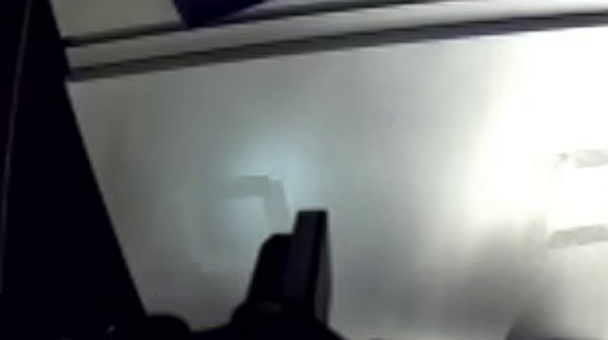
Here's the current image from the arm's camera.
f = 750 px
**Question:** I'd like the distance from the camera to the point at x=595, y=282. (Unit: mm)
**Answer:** Depth: 642 mm.

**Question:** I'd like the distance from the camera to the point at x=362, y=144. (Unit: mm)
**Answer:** Depth: 594 mm.

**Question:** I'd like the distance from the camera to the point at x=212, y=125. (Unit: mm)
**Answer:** Depth: 599 mm.

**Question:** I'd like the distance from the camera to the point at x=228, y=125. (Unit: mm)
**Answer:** Depth: 597 mm.

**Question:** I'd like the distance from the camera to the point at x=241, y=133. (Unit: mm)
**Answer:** Depth: 600 mm.

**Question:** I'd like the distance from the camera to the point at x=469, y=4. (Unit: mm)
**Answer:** Depth: 538 mm.

